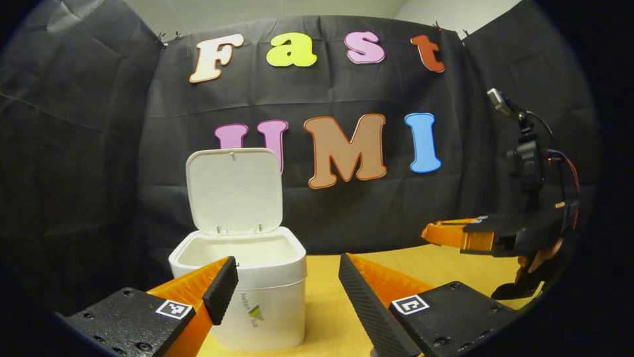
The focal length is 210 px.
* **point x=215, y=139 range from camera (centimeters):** 77.6
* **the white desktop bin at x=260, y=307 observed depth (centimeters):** 24.5
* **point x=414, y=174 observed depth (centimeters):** 79.4
